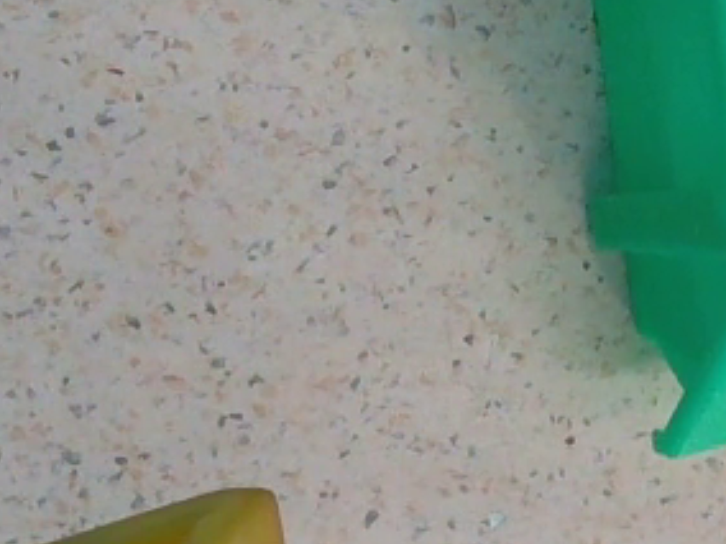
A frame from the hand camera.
the point at <387, 435> depth from viewpoint:
25.0 cm
distance camera to the point at <512, 351>:
25.5 cm
measured distance the point at <302, 535> to the point at <481, 363>:
5.9 cm
camera range to the point at <694, 307>:
21.7 cm
the point at <596, 448> distance from lens:
26.0 cm
the point at <302, 535> z-depth:
24.8 cm
